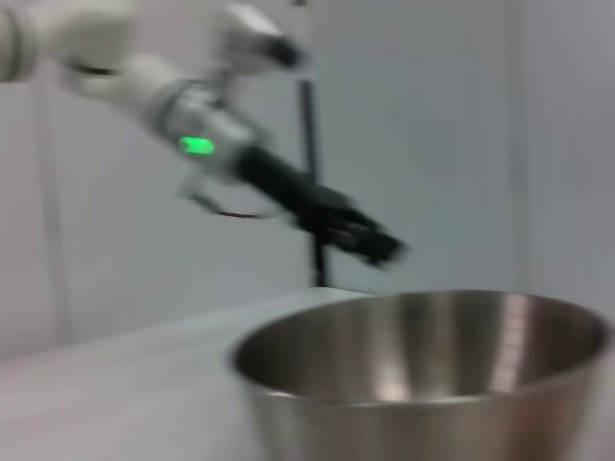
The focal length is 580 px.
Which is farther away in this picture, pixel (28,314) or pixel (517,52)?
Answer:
pixel (28,314)
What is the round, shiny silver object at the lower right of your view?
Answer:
It is a metal bowl.
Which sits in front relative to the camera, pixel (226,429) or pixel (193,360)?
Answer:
pixel (226,429)
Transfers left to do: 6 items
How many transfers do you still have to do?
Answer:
6 items
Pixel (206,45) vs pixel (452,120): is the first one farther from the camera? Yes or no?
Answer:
yes
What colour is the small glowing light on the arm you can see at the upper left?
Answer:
The light is green.
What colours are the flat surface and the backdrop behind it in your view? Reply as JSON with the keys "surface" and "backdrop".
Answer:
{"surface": "white", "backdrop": "light grey"}
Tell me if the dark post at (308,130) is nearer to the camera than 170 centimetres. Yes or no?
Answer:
yes
